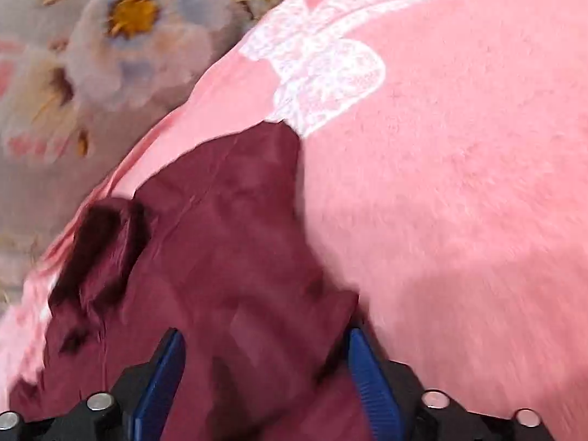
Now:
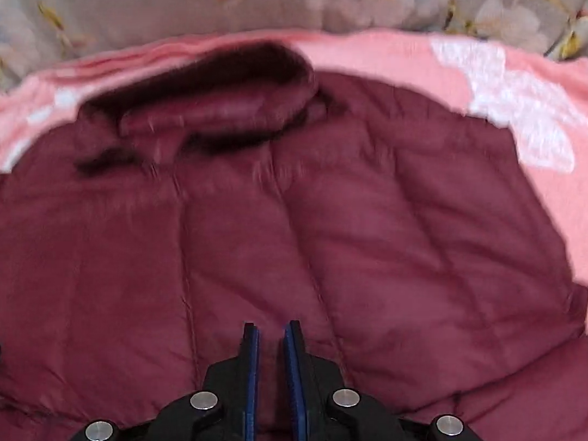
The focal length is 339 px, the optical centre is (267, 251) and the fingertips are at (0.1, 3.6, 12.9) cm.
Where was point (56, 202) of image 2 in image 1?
[66, 381]
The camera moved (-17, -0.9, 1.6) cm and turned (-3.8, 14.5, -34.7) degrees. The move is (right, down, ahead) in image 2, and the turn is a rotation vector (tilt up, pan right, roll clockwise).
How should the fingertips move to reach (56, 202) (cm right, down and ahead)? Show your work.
Same point in image 1: (66, 381)
Lens distortion: too large to triangulate
Depth by eye ≈ 23.3 cm
Right of the camera ≈ -17.0 cm
Down from the camera ≈ -4.0 cm
From the fingertips = (right, down, depth) - fingertips = (-17.0, -4.0, 23.3) - (0.1, 3.6, 12.9) = (-17.1, -7.6, 10.4) cm
If I closed now, would that point be between the fingertips? no
